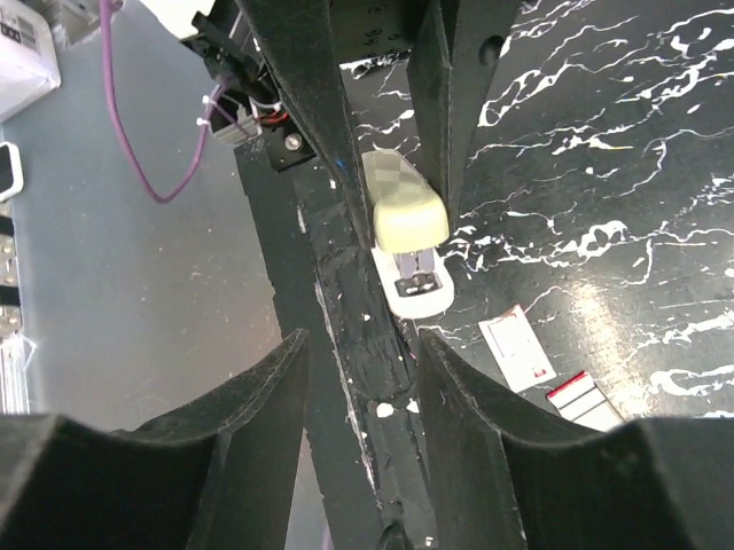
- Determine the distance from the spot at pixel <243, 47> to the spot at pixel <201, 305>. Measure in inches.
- approximately 10.9 inches
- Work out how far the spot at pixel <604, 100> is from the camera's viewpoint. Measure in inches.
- approximately 16.0 inches
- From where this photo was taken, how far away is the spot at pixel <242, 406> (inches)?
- approximately 3.3 inches
